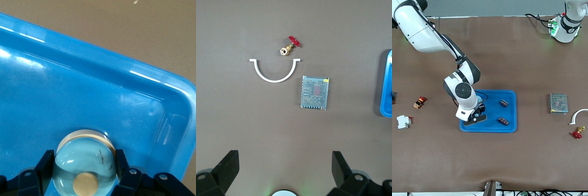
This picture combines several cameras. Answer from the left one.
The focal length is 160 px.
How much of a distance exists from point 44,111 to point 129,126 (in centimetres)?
9.1

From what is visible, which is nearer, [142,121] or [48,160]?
[48,160]

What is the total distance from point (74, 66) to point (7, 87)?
0.075m

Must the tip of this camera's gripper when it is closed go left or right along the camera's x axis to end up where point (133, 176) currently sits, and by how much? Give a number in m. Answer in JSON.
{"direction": "right", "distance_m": 0.038}

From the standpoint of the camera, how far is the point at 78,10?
161 mm

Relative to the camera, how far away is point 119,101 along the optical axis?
0.165 metres

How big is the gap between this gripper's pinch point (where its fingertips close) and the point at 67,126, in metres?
0.036

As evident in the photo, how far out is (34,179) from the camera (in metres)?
0.104

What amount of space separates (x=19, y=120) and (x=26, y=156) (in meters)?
0.040

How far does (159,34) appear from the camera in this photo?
163mm

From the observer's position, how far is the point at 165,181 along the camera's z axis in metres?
0.100

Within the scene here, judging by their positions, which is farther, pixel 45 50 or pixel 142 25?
pixel 142 25

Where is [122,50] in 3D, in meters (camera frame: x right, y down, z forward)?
(0.026, -0.049, 0.164)

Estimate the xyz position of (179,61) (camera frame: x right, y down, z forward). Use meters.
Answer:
(0.084, -0.038, 0.165)

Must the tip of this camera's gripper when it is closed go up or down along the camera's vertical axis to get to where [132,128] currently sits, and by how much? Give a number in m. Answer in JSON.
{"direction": "up", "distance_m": 0.028}

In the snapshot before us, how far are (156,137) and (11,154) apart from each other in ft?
0.514

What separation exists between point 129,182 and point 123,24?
14.3 cm

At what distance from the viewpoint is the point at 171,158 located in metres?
0.144

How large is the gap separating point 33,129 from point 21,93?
0.041 meters

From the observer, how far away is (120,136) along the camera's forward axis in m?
0.167

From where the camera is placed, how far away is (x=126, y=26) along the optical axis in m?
0.162

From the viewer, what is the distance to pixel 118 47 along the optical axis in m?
0.164

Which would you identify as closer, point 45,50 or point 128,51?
point 45,50

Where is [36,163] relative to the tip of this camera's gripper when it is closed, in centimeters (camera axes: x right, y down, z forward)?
(-5.3, 1.2, 0.7)

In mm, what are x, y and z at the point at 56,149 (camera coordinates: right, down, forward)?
(-45, 56, 169)
